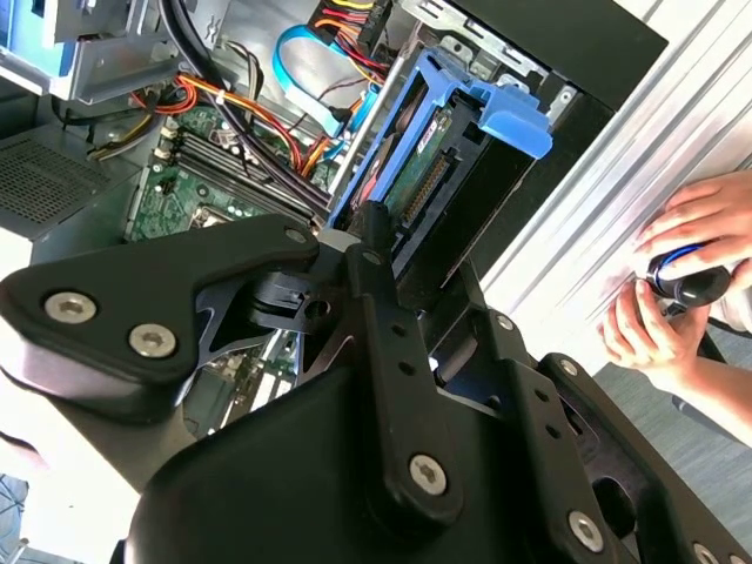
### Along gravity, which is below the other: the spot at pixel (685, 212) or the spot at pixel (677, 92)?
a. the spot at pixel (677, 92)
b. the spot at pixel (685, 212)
a.

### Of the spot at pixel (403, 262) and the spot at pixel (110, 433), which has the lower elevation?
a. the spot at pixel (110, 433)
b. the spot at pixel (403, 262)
b.

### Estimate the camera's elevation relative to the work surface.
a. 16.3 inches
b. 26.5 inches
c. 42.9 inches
a.

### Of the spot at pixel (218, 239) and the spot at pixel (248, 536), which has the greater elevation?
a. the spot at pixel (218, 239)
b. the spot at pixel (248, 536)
b.

